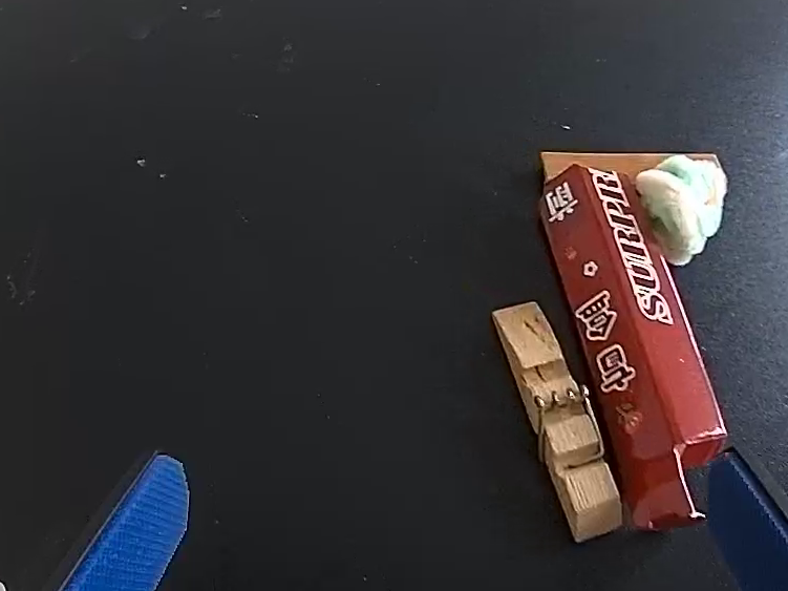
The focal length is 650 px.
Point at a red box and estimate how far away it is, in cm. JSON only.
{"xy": [657, 406], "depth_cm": 13.7}
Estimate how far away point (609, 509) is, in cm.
13.3
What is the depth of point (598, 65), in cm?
21.1
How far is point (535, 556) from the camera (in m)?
0.133
